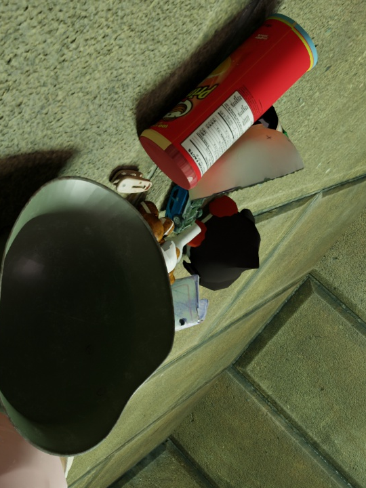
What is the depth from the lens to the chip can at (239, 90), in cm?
72.7
